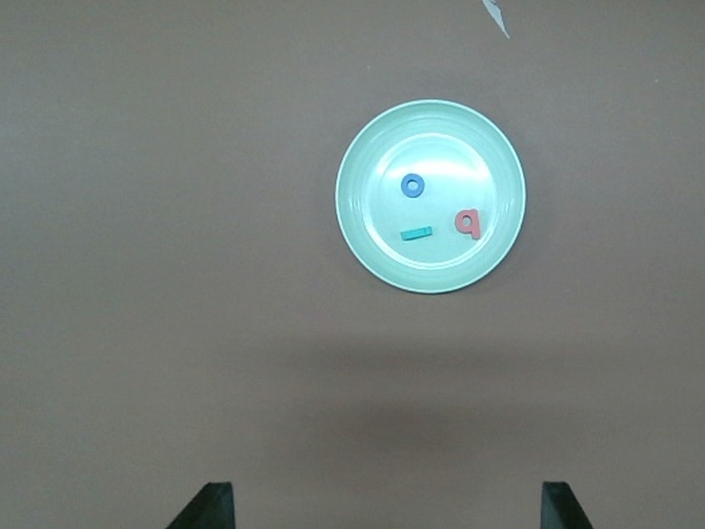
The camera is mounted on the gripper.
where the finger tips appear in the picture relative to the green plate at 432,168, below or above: below
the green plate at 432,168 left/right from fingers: right by 0.8 inches
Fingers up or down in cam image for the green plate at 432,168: up
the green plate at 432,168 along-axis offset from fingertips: 16.1 inches
